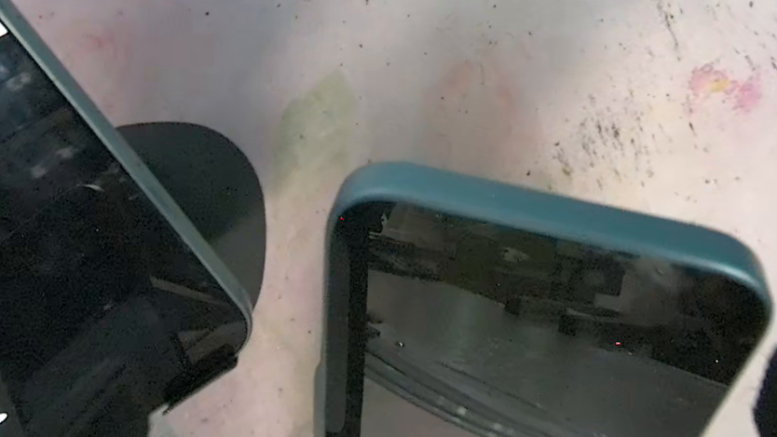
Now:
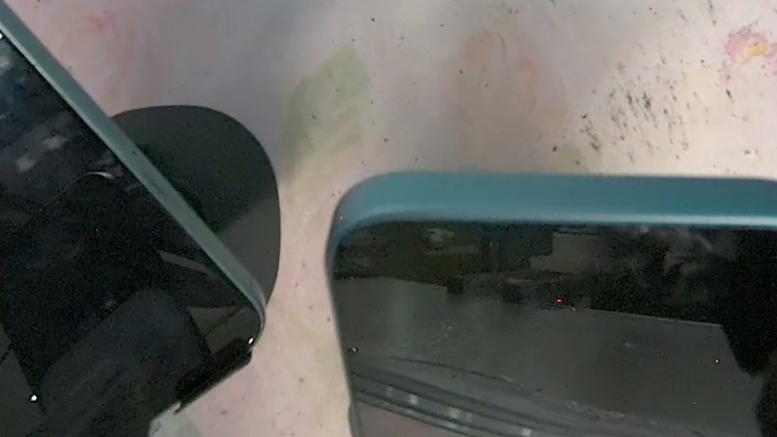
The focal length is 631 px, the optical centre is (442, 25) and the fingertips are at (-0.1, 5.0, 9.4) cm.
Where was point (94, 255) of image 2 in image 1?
[95, 259]
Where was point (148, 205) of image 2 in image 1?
[146, 212]
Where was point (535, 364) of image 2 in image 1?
[502, 366]
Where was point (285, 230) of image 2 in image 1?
[270, 244]
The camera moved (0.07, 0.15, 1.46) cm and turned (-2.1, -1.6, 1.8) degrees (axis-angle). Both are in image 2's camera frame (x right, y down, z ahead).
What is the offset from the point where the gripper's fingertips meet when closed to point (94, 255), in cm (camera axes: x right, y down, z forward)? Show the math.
In image 1: (95, 259)
Lens distortion: small
Corrected for the turn = (95, 259) rotated by (2.1, 1.6, -1.8) degrees = (129, 240)
Parallax in x = 129 − 94 = 35 px
Pixels from centre = 129 − 442 = -313 px
Depth = (focal length × move right − pixels from centre × move ahead) ÷ parallax = (631 × 0.07 − (-313) × 1.46) ÷ 35 = (44.17 − (-456.98)) ÷ 35 = 501.15 ÷ 35 = 14.3 cm
Right of the camera ≈ -7.9 cm
Down from the camera ≈ 4.9 cm
Offset = (right, down, depth) − fingertips = (-7.9, 4.9, 14.3) − (-0.1, 5.0, 9.4) = (-7.8, -0.1, 4.9) cm
Between the fingers? no
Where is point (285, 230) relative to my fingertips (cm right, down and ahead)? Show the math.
In image 1: (270, 244)
Lens distortion: small
Corrected for the turn = (270, 244) rotated by (2.1, 1.6, -1.8) degrees = (297, 222)
Parallax in x = 297 − 285 = 12 px
Pixels from centre = 297 − 442 = -145 px
Depth = (focal length × move right − pixels from centre × move ahead) ÷ parallax = (631 × 0.07 − (-145) × 1.46) ÷ 12 = (44.17 − (-211.7)) ÷ 12 = 255.87 ÷ 12 = 21.3 cm
Right of the camera ≈ -5.3 cm
Down from the camera ≈ 6.5 cm
Offset = (right, down, depth) − fingertips = (-5.3, 6.5, 21.3) − (-0.1, 5.0, 9.4) = (-5.2, 1.5, 11.9) cm
Between the fingers? no
